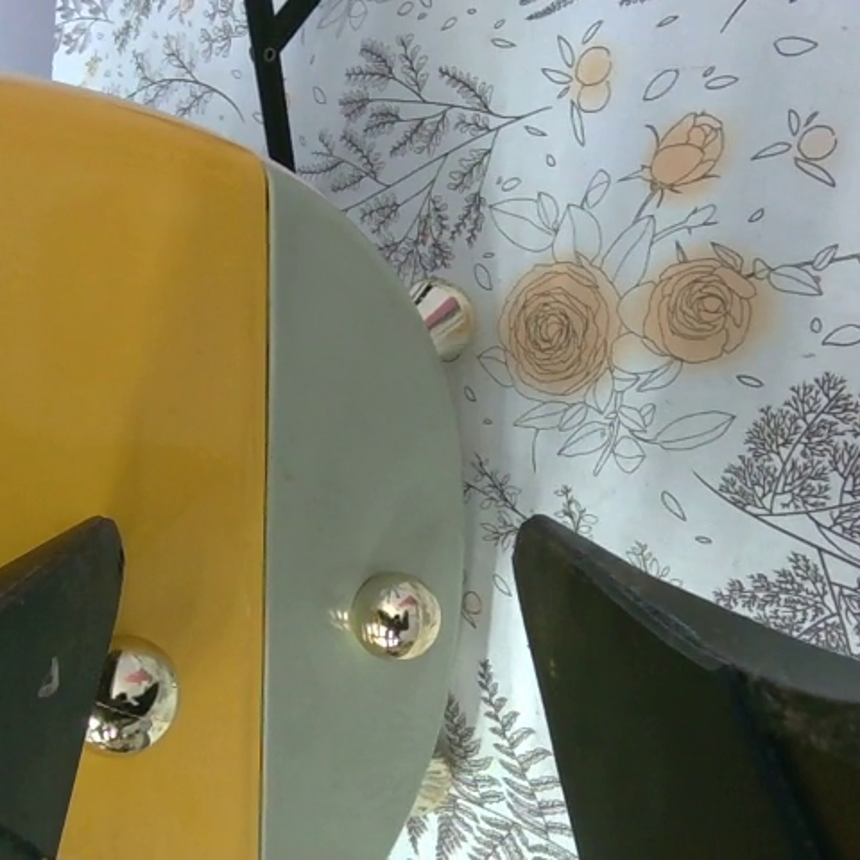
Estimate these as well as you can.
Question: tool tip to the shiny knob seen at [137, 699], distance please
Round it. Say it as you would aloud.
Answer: five centimetres

